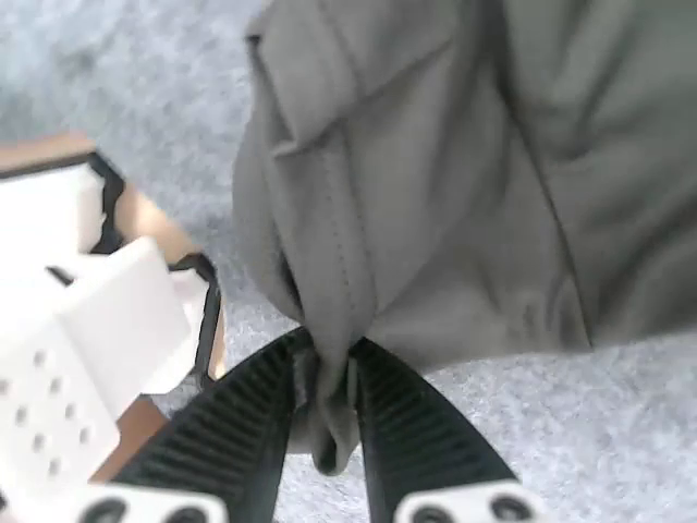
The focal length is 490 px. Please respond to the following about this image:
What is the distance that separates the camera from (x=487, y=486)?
76mm

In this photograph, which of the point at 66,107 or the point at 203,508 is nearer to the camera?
the point at 203,508

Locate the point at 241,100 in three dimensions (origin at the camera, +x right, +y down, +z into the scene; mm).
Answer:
(-39, -53, 161)

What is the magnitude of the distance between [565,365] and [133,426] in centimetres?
19.6

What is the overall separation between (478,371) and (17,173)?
195mm

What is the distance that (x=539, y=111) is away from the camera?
13.8cm

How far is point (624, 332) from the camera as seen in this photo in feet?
0.511

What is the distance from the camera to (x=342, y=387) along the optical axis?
132 mm

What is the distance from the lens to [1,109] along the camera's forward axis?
183 millimetres

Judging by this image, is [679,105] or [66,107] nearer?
[679,105]

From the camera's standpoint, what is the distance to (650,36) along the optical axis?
0.127 metres

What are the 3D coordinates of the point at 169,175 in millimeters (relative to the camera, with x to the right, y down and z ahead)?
(-69, -31, 178)

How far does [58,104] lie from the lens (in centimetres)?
17.6

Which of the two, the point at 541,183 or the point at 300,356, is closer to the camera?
the point at 300,356

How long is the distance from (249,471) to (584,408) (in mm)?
148

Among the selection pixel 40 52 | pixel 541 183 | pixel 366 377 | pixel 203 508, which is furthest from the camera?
pixel 40 52

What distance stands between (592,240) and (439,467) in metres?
0.096

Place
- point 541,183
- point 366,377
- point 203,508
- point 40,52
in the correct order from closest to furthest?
point 203,508, point 366,377, point 541,183, point 40,52

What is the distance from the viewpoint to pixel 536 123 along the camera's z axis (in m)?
0.140

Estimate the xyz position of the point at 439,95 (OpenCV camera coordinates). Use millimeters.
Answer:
(22, -45, 133)

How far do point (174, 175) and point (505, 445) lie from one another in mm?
168

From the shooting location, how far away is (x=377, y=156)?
0.456 ft

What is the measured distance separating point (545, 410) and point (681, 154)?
0.105m
